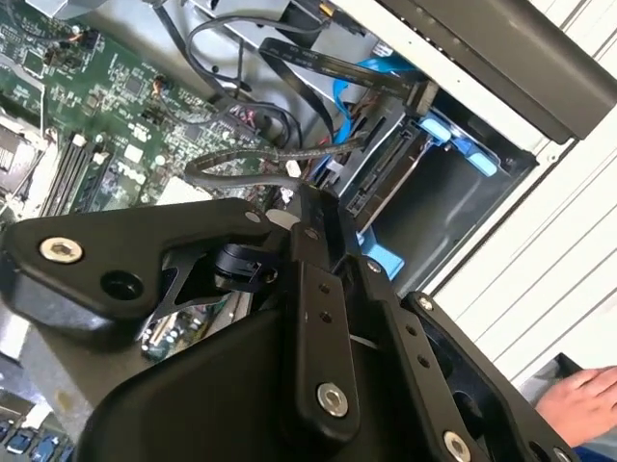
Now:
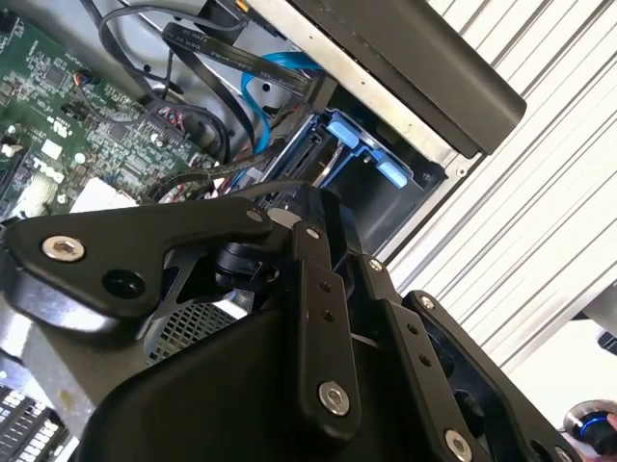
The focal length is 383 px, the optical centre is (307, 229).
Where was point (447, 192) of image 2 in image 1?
[538, 177]
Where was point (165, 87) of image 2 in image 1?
[236, 87]
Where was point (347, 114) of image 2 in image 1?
[440, 110]
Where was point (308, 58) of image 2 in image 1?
[403, 60]
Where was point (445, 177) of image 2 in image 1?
[536, 164]
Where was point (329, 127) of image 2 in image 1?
[422, 124]
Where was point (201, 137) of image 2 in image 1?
[268, 130]
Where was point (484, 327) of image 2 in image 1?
[549, 298]
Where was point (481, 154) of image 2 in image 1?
[573, 139]
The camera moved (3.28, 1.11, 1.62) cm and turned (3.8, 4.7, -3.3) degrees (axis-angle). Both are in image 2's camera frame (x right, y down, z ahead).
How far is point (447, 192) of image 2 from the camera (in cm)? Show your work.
In image 1: (538, 177)
Lens distortion: small
With the camera's turn undone = (538, 177) rotated by (-3.8, -4.7, 3.3) degrees = (498, 216)
Disparity in x = 498 - 447 = 51 px
Pixels from centre = 498 - 307 = 191 px
Depth = (focal length × move right - pixels from centre × move ahead) / disparity = (383 × 3.28 - 191 × 1.62) / 51 = (1256.24 - 309.42) / 51 = 946.82 / 51 = 18.6 cm
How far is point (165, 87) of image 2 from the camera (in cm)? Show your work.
In image 1: (236, 87)
Lens distortion: small
With the camera's turn undone = (236, 87) rotated by (-3.8, -4.7, 3.3) degrees = (213, 108)
Disparity in x = 213 - 165 = 48 px
Pixels from centre = 213 - 307 = -94 px
Depth = (focal length × move right - pixels from centre × move ahead) / disparity = (383 × 3.28 - (-94) × 1.62) / 48 = (1256.24 - (-152.28)) / 48 = 1408.52 / 48 = 29.3 cm
